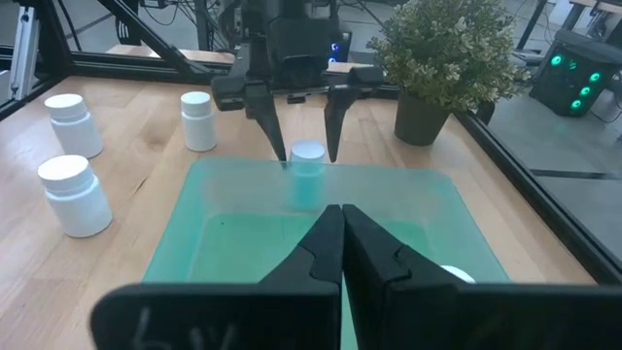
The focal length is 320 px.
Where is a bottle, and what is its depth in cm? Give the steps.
Location: (74, 192)
Opposite edges: (56, 157), (94, 233)
Size in pixels = √((94 - 56)² + (233 - 157)²) = 85 px
Actual size ≈ 7.6 cm
Depth = focal length × actual size / size in pixels = 320 × 7.6 / 85 = 28.6 cm
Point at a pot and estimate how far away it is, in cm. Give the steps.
Location: (422, 116)
Opposite edges: (396, 113), (439, 131)
Size in pixels = √((439 - 396)² + (131 - 113)²) = 47 px
Actual size ≈ 6.9 cm
Depth = focal length × actual size / size in pixels = 320 × 6.9 / 47 = 47.0 cm
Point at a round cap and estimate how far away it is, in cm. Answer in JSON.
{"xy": [195, 100], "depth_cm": 38.9}
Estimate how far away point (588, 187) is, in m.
2.039
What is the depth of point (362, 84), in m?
0.343
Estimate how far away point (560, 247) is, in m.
0.349
